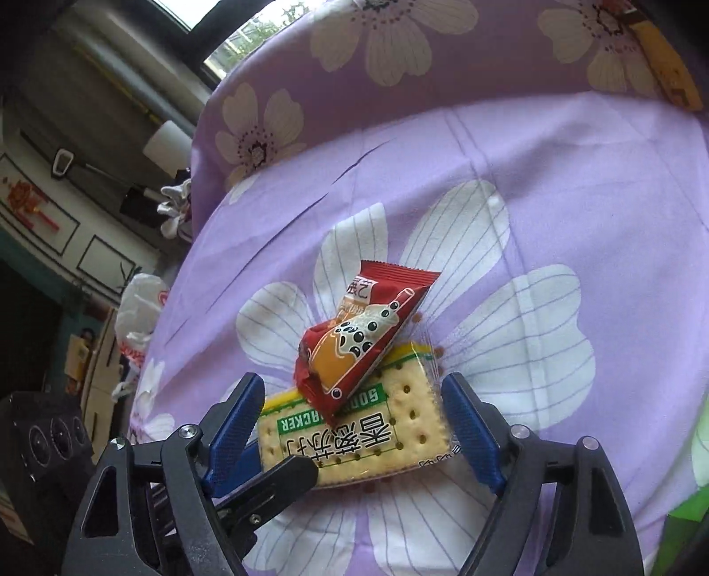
Looking at this photo, is the surface at (294, 95) farther from the camera than the surface at (349, 169)? True or false? True.
Distance from camera to the red snack packet seen at (364, 337): does it exceed 7.5 cm? True or false? True.
Find a white plastic bag. Give the pixel, then the depth in centimeters. (138, 319), 51.8 cm
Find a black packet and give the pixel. Black packet not visible.
If I'm looking through this camera, how far away is the surface at (132, 191)? Give it in centimeters. 80.4
